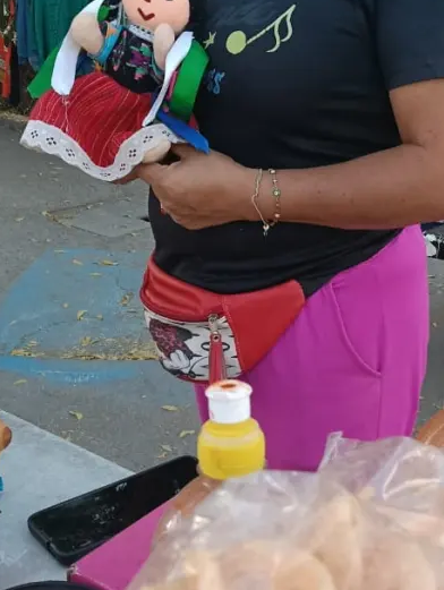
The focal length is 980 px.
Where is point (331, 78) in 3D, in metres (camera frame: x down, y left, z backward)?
(-0.31, -0.16, -1.42)

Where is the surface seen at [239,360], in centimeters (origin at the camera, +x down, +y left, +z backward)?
(11, -3, -161)

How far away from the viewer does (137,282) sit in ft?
16.5

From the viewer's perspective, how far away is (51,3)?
7.30 m

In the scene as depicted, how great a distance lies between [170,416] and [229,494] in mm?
2980

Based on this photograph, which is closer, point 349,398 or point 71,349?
point 349,398

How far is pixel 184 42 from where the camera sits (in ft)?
4.88

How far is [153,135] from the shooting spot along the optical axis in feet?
4.97

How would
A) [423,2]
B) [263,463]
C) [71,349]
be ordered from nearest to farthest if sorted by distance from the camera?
1. [263,463]
2. [423,2]
3. [71,349]

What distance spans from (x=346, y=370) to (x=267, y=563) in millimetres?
903

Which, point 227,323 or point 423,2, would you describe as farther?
point 227,323

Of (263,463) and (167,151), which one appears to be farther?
(167,151)

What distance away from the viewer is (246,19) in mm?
1469

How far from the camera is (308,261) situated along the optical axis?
1.57 m

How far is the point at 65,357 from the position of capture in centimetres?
424

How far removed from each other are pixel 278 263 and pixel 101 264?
3770 mm

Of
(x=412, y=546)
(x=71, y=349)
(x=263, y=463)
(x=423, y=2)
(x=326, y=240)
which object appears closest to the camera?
(x=412, y=546)

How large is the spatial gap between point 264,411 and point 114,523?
13.0 inches

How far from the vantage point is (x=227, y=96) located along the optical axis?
1504 millimetres

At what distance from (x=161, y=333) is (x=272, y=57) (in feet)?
1.69

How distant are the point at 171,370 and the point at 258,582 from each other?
1047 mm

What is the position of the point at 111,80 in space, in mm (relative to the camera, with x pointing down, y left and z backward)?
(-352, 181, -1618)

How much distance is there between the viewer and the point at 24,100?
336 inches
